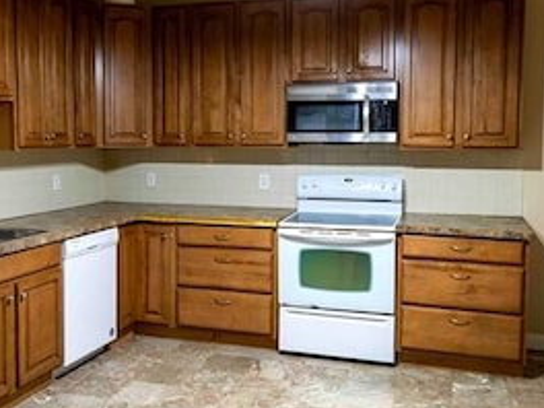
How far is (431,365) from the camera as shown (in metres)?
4.29

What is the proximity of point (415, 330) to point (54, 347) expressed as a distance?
7.03ft

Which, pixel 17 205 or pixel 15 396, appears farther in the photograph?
pixel 17 205

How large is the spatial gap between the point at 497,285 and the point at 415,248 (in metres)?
0.50

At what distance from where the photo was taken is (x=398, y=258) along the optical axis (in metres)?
4.20

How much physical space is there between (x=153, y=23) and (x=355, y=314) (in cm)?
245

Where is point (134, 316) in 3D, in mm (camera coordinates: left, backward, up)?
(970, -4653, -783)

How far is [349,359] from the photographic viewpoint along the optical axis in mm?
4336

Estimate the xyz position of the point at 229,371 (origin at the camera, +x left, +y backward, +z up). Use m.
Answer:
(0.27, -4.09, -1.01)

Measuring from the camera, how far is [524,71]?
178 inches

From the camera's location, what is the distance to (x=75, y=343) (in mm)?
3906

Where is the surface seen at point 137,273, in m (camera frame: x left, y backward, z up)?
(0.94, -4.59, -0.48)

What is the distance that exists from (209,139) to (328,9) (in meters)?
1.20

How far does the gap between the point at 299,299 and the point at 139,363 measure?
109 cm

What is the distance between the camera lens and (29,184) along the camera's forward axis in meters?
4.32

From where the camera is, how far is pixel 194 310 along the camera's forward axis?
4.56 metres

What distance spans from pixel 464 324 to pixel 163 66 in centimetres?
262

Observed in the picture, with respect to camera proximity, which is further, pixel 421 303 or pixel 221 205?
pixel 221 205

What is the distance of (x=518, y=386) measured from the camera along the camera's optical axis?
4.03m

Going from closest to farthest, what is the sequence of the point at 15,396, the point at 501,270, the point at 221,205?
1. the point at 15,396
2. the point at 501,270
3. the point at 221,205

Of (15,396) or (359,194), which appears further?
(359,194)

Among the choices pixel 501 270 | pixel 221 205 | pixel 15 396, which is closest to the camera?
pixel 15 396

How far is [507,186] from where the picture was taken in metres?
4.64
